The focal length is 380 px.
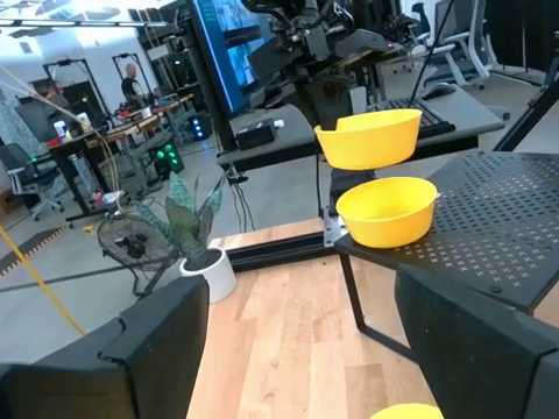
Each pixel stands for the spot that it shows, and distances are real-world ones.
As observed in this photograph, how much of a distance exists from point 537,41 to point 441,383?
459.6 centimetres

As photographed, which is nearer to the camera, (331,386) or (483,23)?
(331,386)

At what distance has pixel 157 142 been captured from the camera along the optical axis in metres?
4.835

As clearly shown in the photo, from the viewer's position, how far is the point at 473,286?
0.352m

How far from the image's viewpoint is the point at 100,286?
2.787 metres

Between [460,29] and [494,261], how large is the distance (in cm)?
408.5

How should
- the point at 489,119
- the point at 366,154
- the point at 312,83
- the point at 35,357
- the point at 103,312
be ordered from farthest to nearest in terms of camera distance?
the point at 103,312, the point at 35,357, the point at 489,119, the point at 312,83, the point at 366,154

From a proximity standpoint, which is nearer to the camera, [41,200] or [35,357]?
[35,357]

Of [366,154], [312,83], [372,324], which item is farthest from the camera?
[372,324]

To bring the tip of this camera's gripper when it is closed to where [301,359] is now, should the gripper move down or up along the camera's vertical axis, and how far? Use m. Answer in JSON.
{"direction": "down", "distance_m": 0.192}

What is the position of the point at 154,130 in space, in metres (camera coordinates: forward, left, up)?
(4.947, 1.667, 1.046)

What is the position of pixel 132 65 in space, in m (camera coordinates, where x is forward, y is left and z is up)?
(5.039, 2.006, 1.957)

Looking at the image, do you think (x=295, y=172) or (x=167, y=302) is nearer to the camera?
(x=167, y=302)

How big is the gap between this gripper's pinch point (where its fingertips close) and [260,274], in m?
0.666

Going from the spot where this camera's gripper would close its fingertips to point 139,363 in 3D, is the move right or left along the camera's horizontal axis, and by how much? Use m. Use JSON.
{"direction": "left", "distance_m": 0.029}

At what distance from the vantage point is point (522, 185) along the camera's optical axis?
1.603 ft

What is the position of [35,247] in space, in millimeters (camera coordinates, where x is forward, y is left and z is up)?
(4036, 2707, -418)

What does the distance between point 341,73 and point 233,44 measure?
0.776m

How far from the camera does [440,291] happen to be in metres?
0.086

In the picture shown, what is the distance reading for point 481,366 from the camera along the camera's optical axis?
0.072 m

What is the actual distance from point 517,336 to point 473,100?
1.306m

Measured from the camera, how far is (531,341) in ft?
0.210

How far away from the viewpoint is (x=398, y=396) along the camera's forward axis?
1.446ft

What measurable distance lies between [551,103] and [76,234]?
4.379 m

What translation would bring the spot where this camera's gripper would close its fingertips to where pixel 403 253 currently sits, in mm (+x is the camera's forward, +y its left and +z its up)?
(320, -134, -29)

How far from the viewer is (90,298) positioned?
2656 mm
